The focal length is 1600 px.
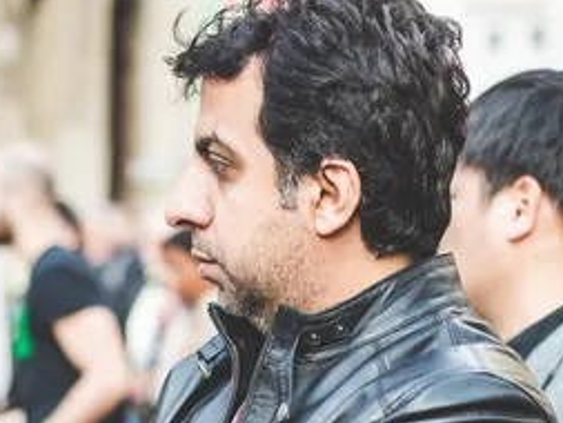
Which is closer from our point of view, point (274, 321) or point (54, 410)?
point (274, 321)

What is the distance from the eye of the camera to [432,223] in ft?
6.21

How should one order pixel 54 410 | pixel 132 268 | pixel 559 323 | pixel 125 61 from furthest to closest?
pixel 125 61
pixel 132 268
pixel 54 410
pixel 559 323

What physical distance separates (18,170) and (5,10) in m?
13.1

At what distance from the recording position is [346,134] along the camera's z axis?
1.82 m

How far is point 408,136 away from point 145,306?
29.2 feet

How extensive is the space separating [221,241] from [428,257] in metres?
0.25

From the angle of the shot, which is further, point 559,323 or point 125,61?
point 125,61

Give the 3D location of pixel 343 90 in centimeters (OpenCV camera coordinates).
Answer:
(7, -14, 182)

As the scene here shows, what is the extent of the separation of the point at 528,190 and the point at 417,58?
2.98 feet

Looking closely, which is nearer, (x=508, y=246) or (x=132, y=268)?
(x=508, y=246)

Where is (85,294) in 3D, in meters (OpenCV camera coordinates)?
(-0.68, 0.29, 5.55)

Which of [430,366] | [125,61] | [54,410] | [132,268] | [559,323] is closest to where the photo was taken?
[430,366]

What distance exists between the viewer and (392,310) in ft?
6.00

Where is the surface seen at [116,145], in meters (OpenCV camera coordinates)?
(-3.40, -1.35, 33.15)

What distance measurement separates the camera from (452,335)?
5.90 feet

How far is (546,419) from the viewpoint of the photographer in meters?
1.74

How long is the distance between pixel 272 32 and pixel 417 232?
0.94ft

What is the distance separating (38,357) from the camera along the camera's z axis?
5.67m

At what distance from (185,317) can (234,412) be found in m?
7.40

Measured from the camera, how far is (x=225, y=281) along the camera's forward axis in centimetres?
190

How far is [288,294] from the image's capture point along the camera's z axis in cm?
187

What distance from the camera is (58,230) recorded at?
5945mm
